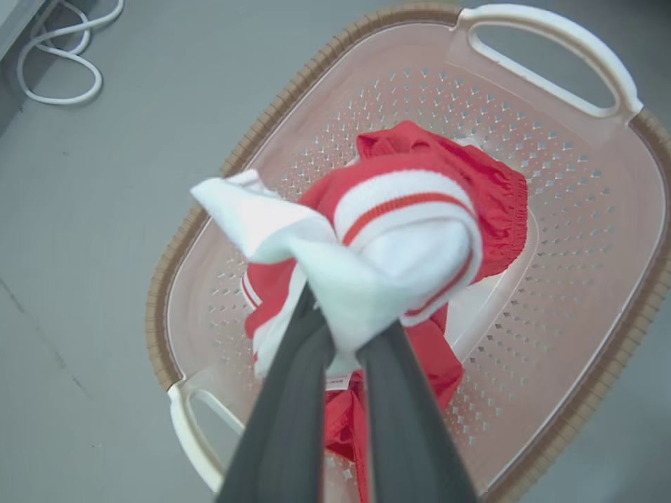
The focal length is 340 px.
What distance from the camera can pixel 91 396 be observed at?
15.56 inches

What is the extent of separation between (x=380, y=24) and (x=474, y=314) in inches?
9.35

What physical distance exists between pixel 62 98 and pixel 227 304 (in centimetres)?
41.1

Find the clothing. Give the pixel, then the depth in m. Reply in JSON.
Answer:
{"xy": [409, 209], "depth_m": 0.082}

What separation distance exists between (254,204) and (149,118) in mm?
407

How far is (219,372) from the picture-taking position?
23.5cm

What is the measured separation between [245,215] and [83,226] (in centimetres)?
42.8

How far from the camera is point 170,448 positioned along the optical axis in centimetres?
36.9

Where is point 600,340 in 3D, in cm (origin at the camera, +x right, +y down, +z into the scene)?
(13.7, 4.6, 16.7)

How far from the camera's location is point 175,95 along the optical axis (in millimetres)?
415

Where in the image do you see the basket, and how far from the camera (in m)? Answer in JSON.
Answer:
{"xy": [605, 209], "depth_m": 0.207}

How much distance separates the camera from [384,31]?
0.211 meters

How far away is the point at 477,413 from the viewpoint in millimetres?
224

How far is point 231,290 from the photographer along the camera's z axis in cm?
27.4

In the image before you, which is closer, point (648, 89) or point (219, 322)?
point (219, 322)

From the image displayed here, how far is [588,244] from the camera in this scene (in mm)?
219

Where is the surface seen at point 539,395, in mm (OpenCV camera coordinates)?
(115, 81, 185)

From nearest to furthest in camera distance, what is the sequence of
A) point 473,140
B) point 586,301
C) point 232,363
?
point 586,301 < point 232,363 < point 473,140

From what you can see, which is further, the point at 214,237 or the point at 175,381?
the point at 214,237
